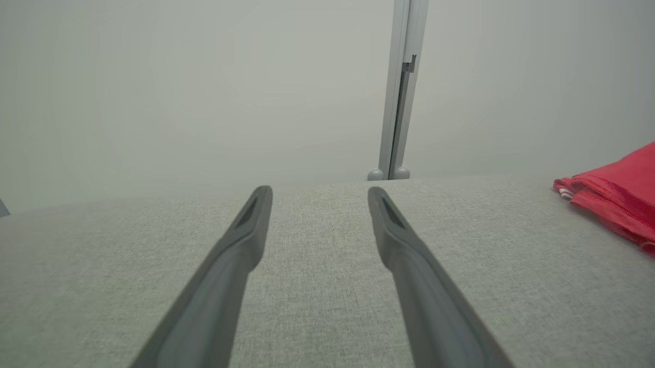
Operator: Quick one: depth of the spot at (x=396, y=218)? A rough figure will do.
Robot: approx. 87 mm
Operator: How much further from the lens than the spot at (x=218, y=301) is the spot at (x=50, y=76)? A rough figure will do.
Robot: approx. 394 mm
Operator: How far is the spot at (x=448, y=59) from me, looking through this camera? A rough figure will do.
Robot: approx. 518 mm
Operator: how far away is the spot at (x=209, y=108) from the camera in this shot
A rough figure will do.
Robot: approx. 515 mm
